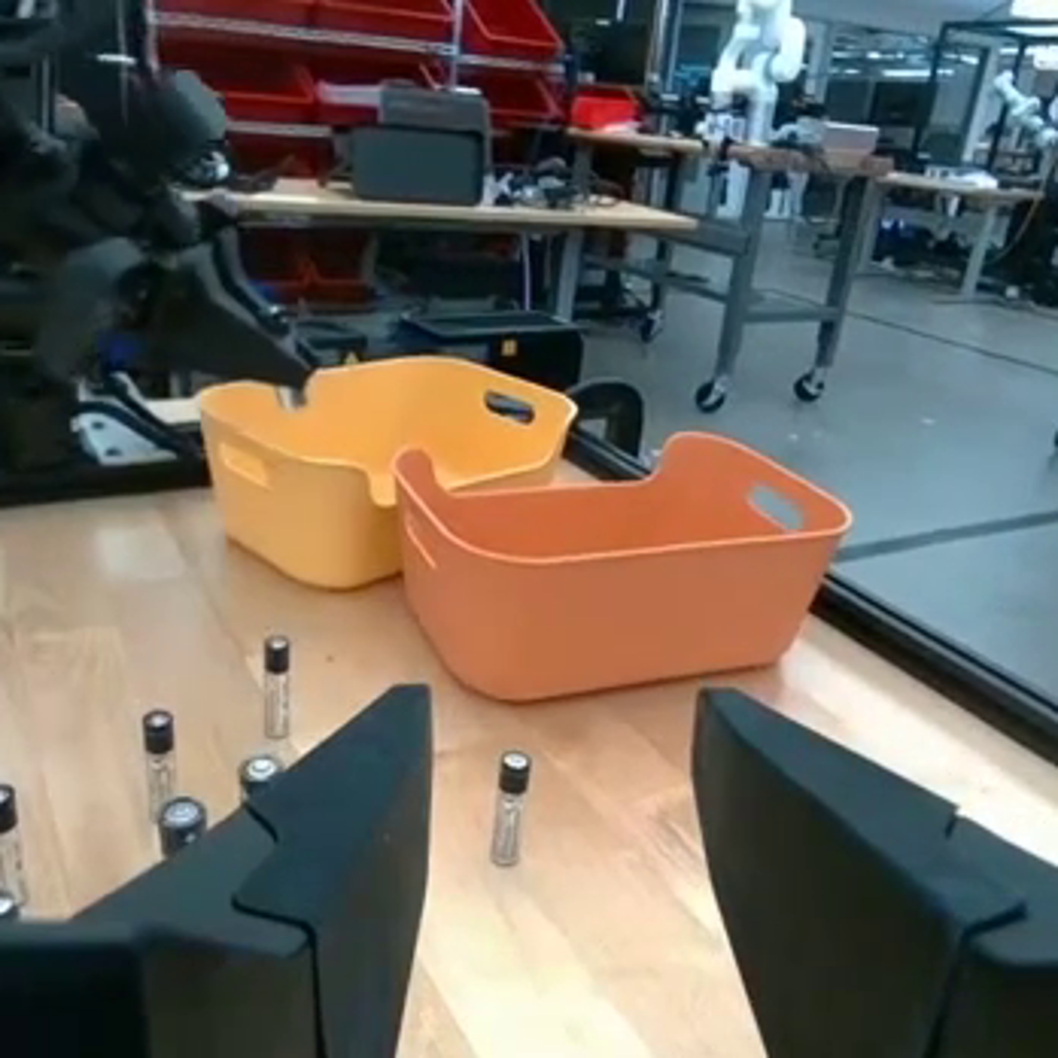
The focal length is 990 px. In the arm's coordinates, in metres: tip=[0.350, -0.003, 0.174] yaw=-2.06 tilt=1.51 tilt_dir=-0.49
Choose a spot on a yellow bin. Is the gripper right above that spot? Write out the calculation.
Yellow bin: pixel (302, 460)
Going straight down, the gripper lands: below the image
Gap right in the image: about -0.094 m
Gap up in the image: about 0.367 m
Image right, in the arm's axes = (cos(yaw), sin(yaw)) = (cos(-2.06), sin(-2.06)) = (-0.470, -0.883)
Image up, in the arm's axes = (-sin(yaw), cos(yaw)) = (0.883, -0.470)
Move = gap right * image right + gap up * image up = -0.094 * (-0.470, -0.883) + 0.367 * (0.883, -0.470) = (0.368, -0.089) m
Goal = tip + move = (0.350, -0.003) + (0.368, -0.089) = (0.718, -0.092) m
Length of the move = sqrt(0.368^2 + (-0.089)^2) = 0.379 m
Lined up (within 0.02 m)? 0.379 >= 0.02, so no
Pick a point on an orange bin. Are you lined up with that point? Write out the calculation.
Orange bin: pixel (594, 585)
Going straight down, the gripper lands: below the image
Gap right in the image: about 0.041 m
Gap up in the image: about 0.285 m
Image right, in the arm's axes = (cos(yaw), sin(yaw)) = (cos(-2.06), sin(-2.06)) = (-0.470, -0.883)
Image up, in the arm's axes = (-sin(yaw), cos(yaw)) = (0.883, -0.470)
Move = gap right * image right + gap up * image up = 0.041 * (-0.470, -0.883) + 0.285 * (0.883, -0.470) = (0.232, -0.170) m
Goal = tip + move = (0.350, -0.003) + (0.232, -0.170) = (0.582, -0.173) m
Length of the move = sqrt(0.232^2 + (-0.170)^2) = 0.288 m
Lined up (within 0.02 m)? 0.288 >= 0.02, so no
